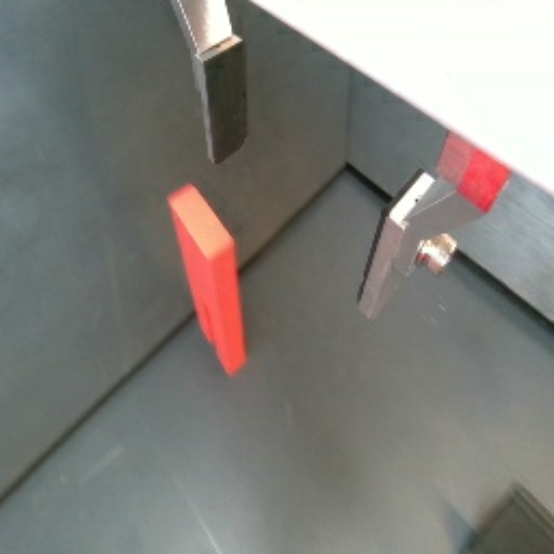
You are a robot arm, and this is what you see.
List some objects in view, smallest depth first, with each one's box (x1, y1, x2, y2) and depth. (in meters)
1. red rectangular block: [437, 132, 511, 212], 0.083 m
2. red rectangular block: [169, 184, 247, 374], 0.167 m

